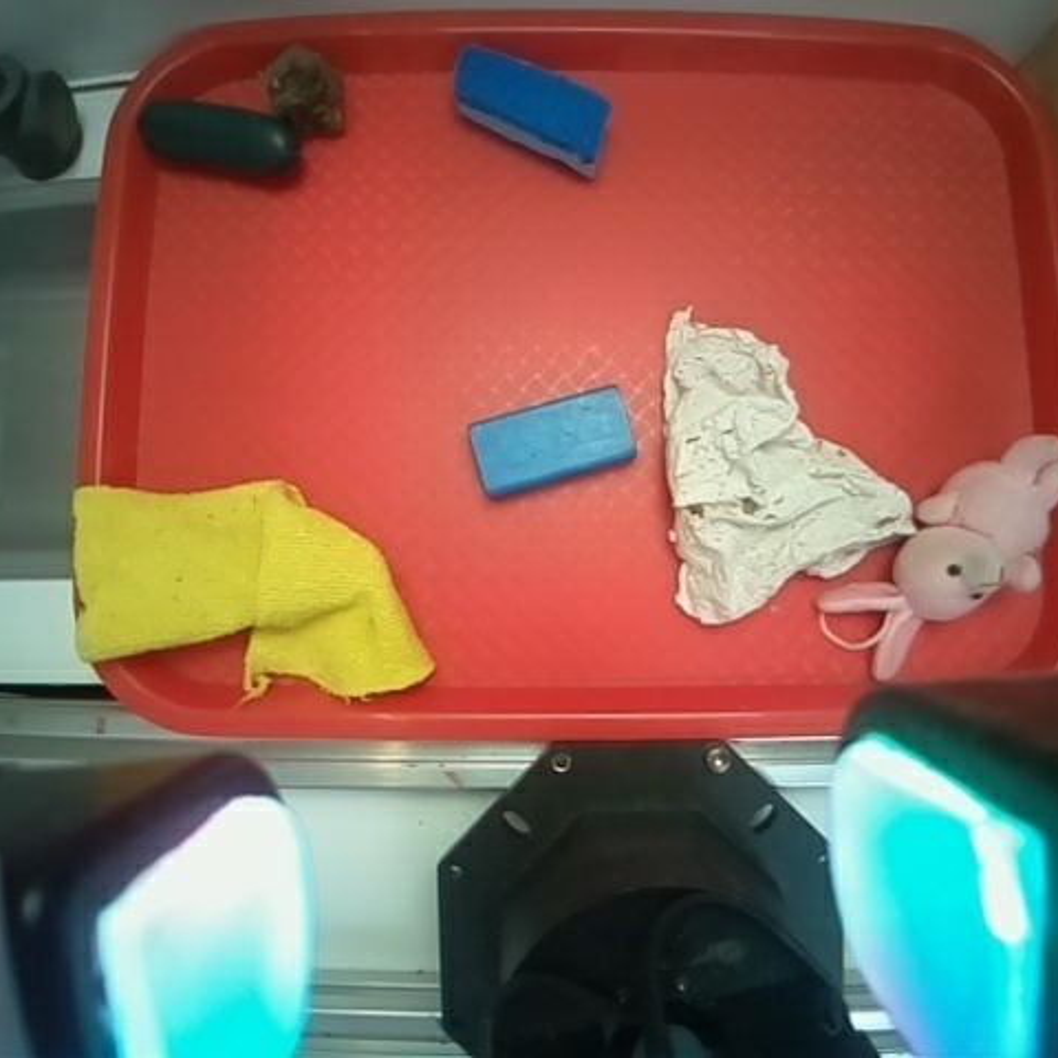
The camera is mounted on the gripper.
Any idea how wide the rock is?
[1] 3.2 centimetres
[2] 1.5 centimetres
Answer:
1
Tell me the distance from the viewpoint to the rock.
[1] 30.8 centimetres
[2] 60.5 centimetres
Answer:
1
